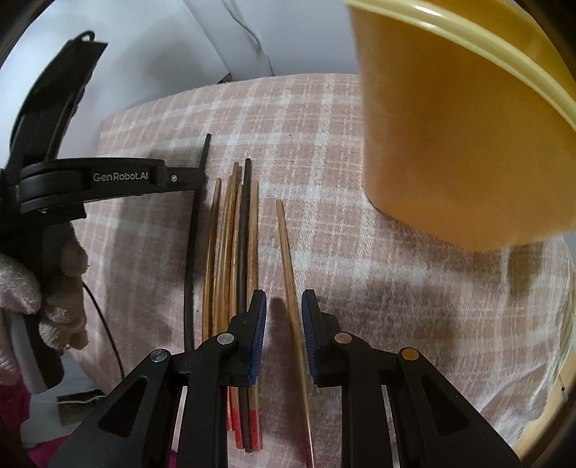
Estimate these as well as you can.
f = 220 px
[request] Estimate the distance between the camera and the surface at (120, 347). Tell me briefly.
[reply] 16.7 centimeters or so.
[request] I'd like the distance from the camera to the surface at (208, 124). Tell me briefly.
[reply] About 19.2 centimeters from the camera.
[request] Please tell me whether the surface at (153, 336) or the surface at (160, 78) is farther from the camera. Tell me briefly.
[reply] the surface at (160, 78)
